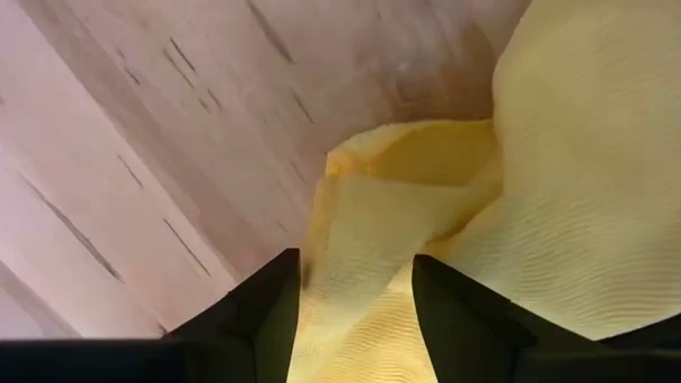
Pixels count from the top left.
1. What would it take, sideways and vertically, for the arm to point at the yellow towel at (502, 213) in cm?
Just 4.2 cm to the right and 1.6 cm up.
